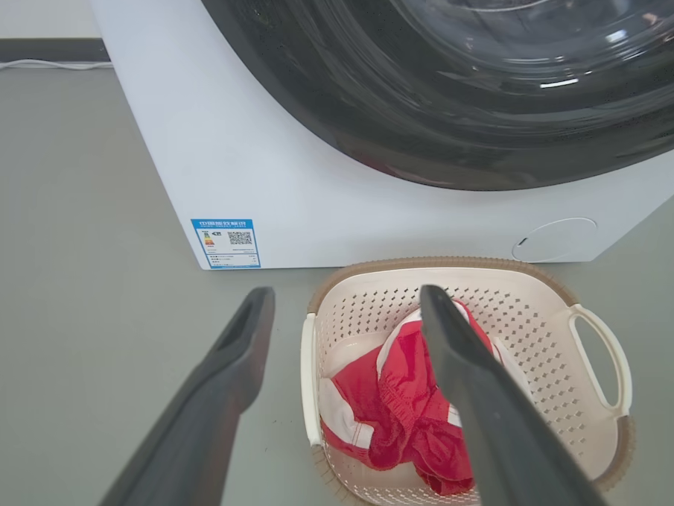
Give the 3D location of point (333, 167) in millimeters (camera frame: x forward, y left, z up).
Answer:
(389, 4, 90)

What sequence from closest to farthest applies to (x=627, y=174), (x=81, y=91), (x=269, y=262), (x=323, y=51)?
(x=323, y=51) → (x=627, y=174) → (x=269, y=262) → (x=81, y=91)

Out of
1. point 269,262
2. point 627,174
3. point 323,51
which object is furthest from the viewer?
point 269,262

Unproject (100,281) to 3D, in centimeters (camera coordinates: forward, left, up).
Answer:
(52.4, 33.3, -4.0)

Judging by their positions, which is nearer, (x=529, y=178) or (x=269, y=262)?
(x=529, y=178)

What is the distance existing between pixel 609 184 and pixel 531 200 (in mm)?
93

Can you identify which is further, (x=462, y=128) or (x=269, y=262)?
(x=269, y=262)

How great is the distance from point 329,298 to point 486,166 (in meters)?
0.21

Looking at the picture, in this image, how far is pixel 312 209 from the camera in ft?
1.46

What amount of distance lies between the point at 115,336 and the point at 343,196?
347mm

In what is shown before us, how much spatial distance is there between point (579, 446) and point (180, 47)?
0.51m

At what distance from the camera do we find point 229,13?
24.0 centimetres

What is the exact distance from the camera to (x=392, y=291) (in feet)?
1.41

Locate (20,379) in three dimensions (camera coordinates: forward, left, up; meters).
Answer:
(0.440, 0.384, -0.154)

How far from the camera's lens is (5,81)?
757mm

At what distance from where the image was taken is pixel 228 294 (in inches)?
20.70

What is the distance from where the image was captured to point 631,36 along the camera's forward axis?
28.1 centimetres

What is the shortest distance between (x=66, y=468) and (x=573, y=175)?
0.60m

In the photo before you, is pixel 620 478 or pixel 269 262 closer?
pixel 620 478

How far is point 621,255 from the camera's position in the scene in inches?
24.69

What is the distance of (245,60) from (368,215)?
235 mm

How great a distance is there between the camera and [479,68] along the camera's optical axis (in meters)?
0.29

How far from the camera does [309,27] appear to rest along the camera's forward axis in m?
0.26
